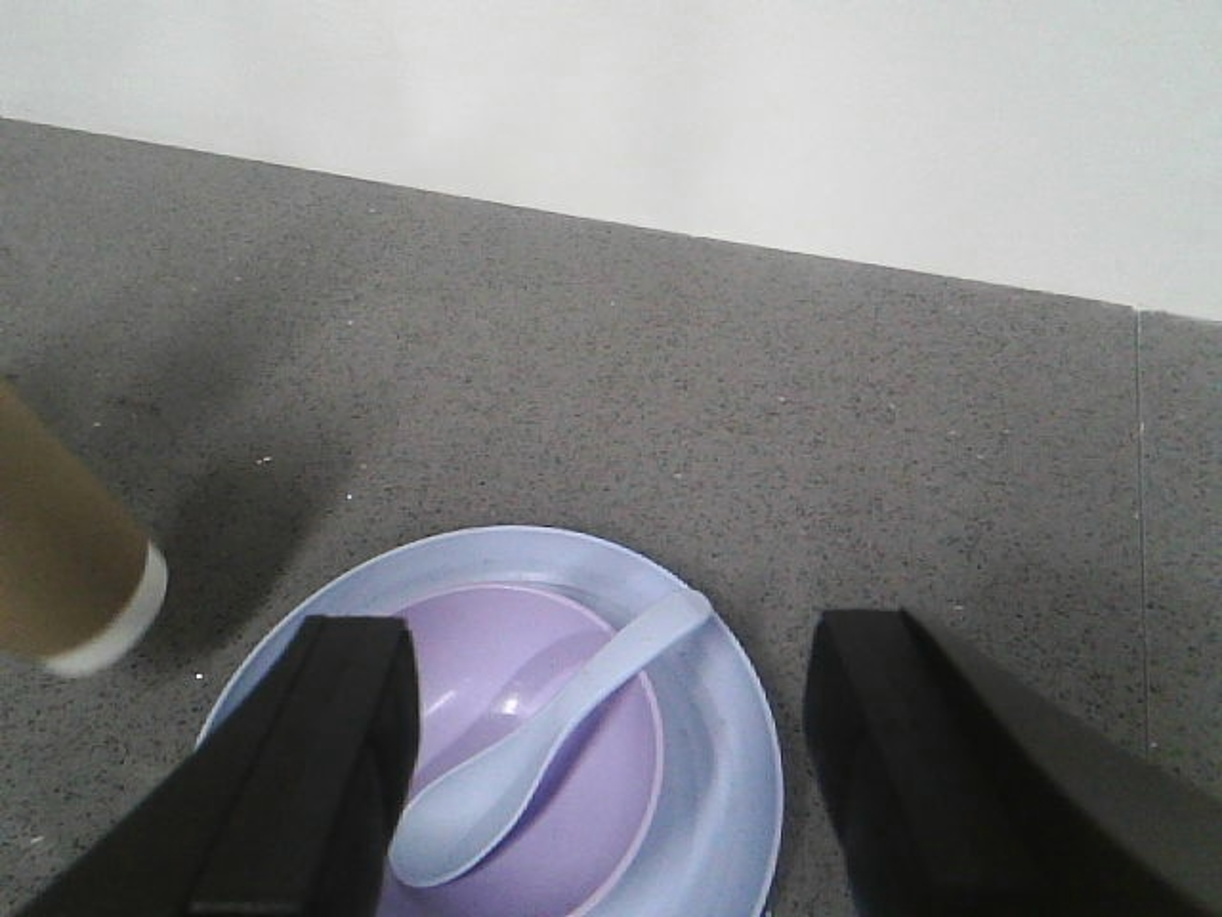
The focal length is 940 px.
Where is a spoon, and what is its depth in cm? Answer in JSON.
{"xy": [464, 812], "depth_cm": 36.3}
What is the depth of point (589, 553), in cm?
43.0
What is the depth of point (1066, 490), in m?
0.48
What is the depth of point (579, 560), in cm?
43.1
